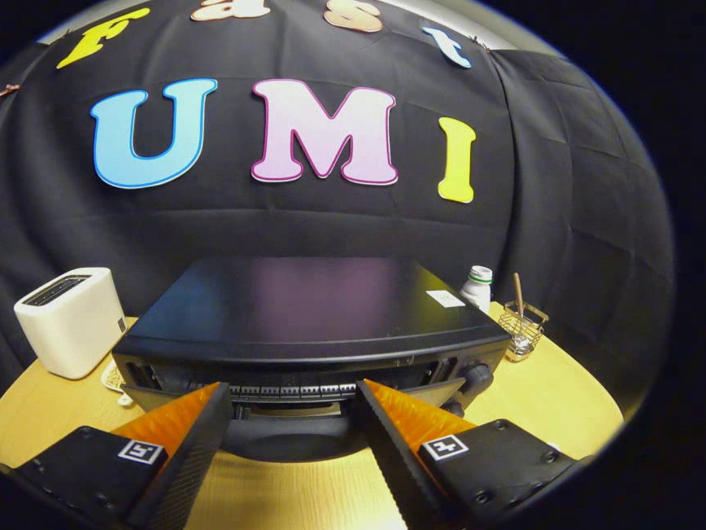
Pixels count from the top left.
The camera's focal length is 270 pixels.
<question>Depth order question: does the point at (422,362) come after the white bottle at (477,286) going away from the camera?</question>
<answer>No</answer>
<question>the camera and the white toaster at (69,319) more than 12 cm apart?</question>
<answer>Yes</answer>
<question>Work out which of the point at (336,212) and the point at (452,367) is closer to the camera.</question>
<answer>The point at (452,367)</answer>
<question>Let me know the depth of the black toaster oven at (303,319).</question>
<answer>21.0 cm</answer>
